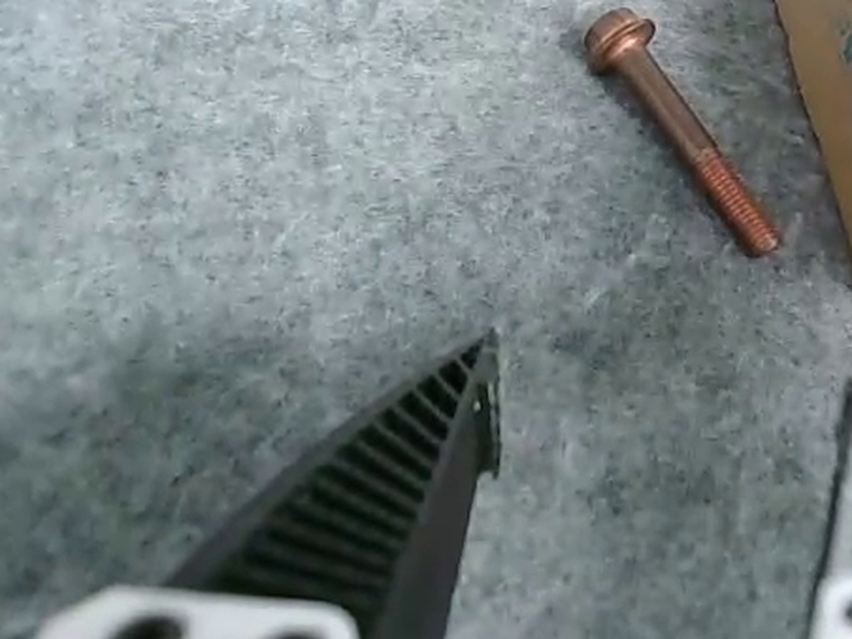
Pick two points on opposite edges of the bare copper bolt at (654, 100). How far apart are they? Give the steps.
True size ≈ 7.5 cm
Edges: (604, 15), (742, 246)
Size in pixels = √((742 − 604)² + (246 − 15)²) = 269 px
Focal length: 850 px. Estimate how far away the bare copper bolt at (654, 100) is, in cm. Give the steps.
Distance from the camera = focal length × true size ÷ size in pixels = 850 × 7.5 ÷ 269 = 23.7 cm
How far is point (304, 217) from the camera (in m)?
0.198
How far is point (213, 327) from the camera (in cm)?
17.9
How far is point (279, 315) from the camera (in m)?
0.184
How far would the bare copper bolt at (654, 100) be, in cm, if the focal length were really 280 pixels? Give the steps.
Distance from the camera = focal length × true size ÷ size in pixels = 280 × 7.5 ÷ 269 = 7.8 cm
